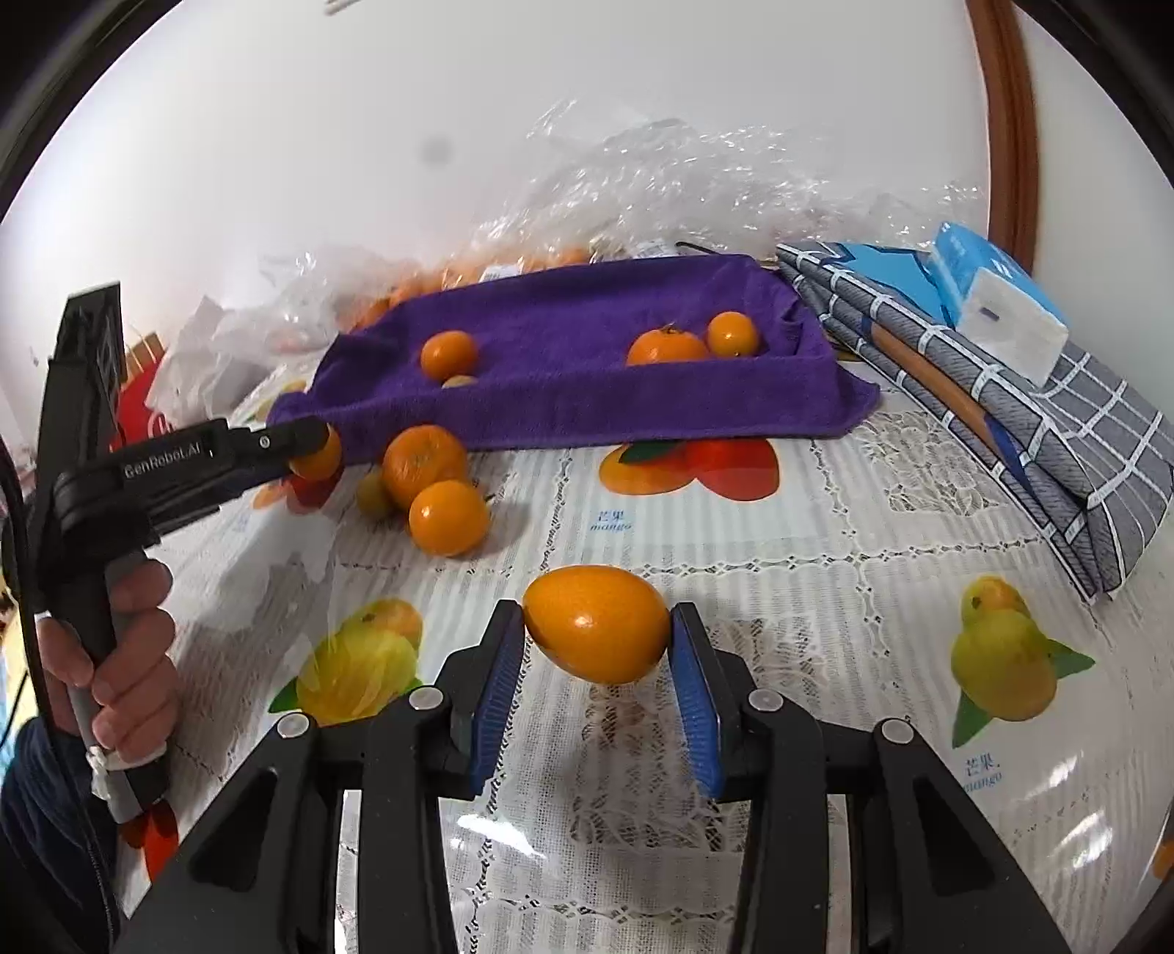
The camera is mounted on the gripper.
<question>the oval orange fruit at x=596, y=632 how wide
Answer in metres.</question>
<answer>I'd put it at 0.037 metres.</answer>
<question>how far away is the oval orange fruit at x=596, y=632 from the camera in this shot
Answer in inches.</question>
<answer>Roughly 4.1 inches.</answer>
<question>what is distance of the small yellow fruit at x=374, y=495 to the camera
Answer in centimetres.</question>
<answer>The camera is 20.0 centimetres from the small yellow fruit at x=374, y=495.</answer>
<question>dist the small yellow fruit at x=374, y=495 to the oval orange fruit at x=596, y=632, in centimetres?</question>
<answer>My estimate is 14.7 centimetres.</answer>
